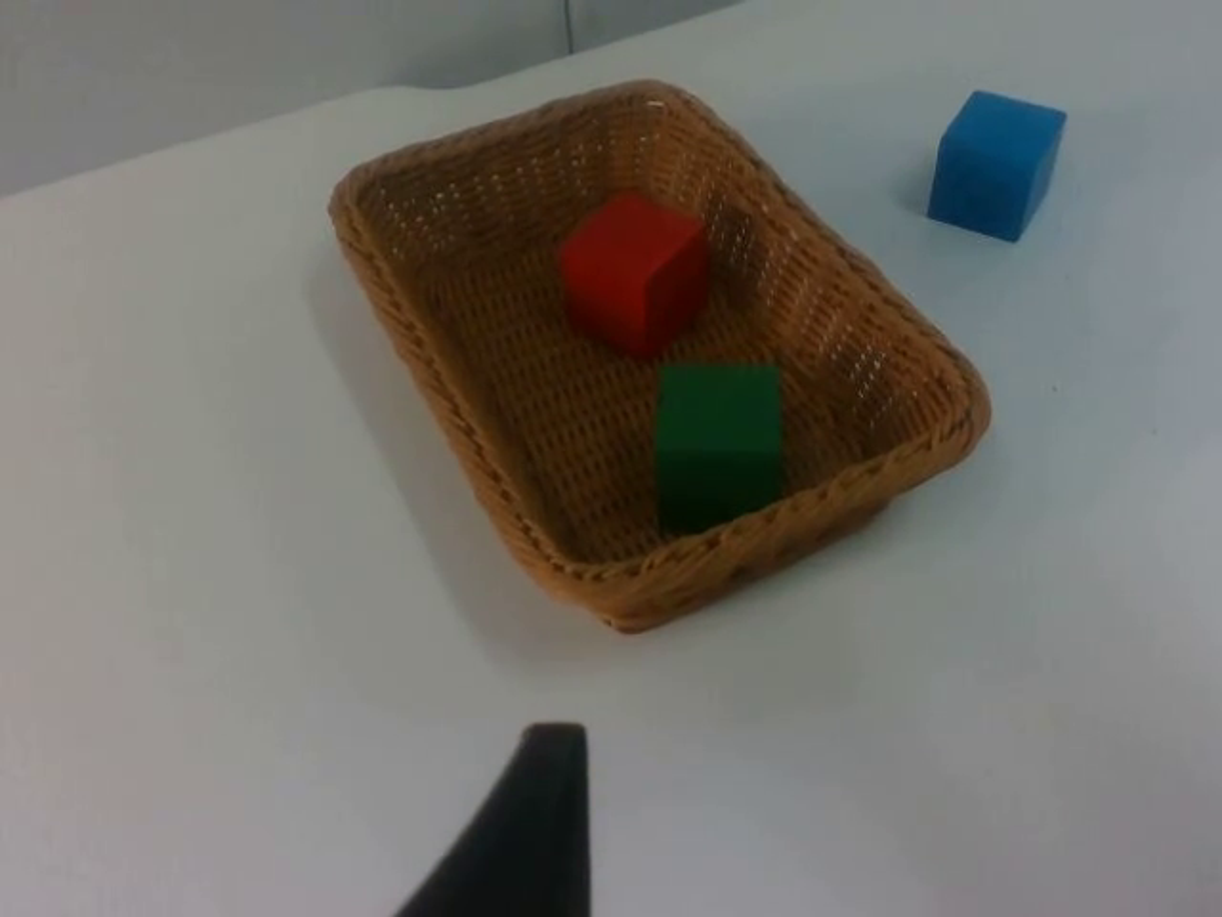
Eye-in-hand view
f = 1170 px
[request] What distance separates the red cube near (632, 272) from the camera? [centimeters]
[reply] The red cube near (632, 272) appears at a camera distance of 51.6 cm.
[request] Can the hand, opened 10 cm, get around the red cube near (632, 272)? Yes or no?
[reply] yes
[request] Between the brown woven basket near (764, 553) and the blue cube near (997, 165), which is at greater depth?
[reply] Checking the brown woven basket near (764, 553) against the blue cube near (997, 165), the farther from the camera turns out to be the blue cube.
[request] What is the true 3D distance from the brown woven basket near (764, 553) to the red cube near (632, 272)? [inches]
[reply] distance from the brown woven basket near (764, 553) to the red cube near (632, 272) is roughly 5.9 in
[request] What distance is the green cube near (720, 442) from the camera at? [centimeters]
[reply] From the viewpoint of this photo, the green cube near (720, 442) is 44.4 cm away.
